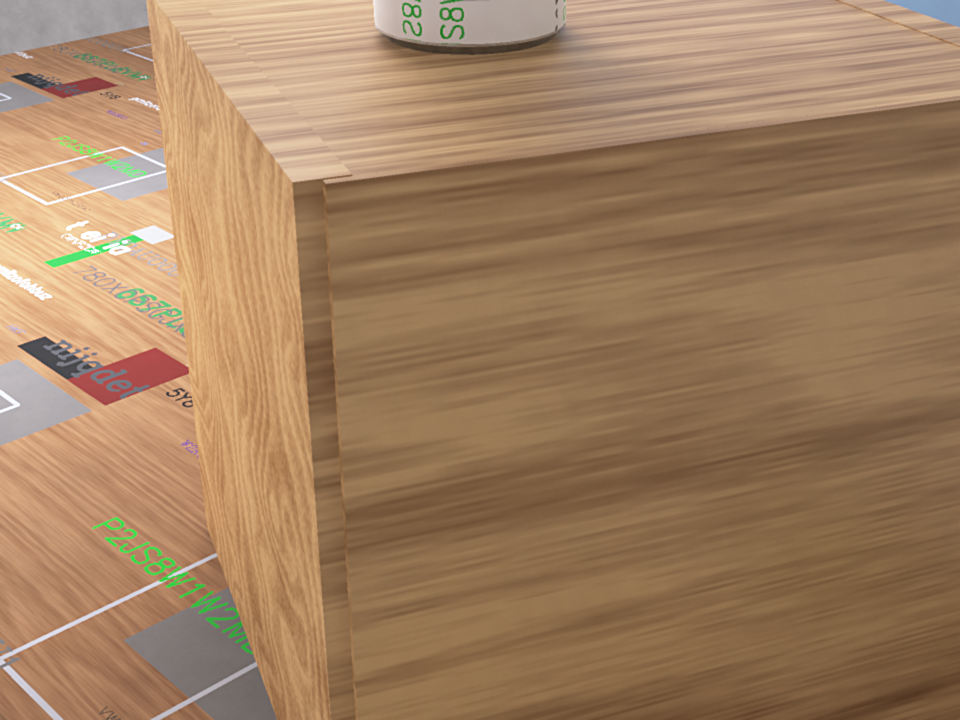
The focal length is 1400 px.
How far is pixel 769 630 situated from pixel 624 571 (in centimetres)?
7.8

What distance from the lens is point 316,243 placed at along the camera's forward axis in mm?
406

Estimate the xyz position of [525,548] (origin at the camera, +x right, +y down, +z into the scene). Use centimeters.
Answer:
(1.6, 6.4, 47.9)

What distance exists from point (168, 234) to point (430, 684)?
70.4 centimetres

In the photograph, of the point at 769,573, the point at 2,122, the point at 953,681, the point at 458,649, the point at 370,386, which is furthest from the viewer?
the point at 2,122

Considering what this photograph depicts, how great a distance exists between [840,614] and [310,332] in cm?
25.8

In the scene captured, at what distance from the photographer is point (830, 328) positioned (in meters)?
0.486

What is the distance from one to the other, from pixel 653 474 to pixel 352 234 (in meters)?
0.147

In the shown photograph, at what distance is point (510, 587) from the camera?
484mm

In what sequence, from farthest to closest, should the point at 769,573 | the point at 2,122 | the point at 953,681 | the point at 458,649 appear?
1. the point at 2,122
2. the point at 953,681
3. the point at 769,573
4. the point at 458,649

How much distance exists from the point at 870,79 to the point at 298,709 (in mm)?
320

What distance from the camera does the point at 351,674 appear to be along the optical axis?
480mm

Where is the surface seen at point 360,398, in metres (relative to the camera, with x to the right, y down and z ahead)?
(-0.037, 0.012, 0.430)

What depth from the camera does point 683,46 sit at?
52.5 cm

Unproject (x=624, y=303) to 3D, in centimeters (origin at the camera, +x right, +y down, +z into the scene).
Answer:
(4.6, -1.8, 45.0)

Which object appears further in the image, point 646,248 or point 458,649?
point 458,649

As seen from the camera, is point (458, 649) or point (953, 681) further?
point (953, 681)

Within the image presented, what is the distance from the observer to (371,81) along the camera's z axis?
19.16 inches

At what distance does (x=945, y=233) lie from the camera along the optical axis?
486mm

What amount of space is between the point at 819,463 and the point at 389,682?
17.4 centimetres

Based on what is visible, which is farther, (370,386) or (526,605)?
(526,605)

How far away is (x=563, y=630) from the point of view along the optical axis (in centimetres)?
50.2

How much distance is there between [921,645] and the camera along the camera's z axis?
577mm
